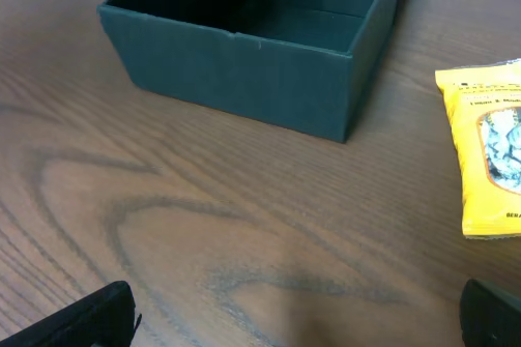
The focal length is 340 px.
Q1. Where is the box @ <278, 66> left-right relative to the gripper fingers, and how far? Answer in a sentence.
A1. Compared with the fingertips, the box @ <278, 66> sits off to the side by 1.0 centimeters left.

Q2. How far is it, along the gripper's heading, from the fingertips to the box @ <278, 66>? Answer in a sentence.
A2. The axial distance from the jaws to the box @ <278, 66> is 15.1 centimeters.

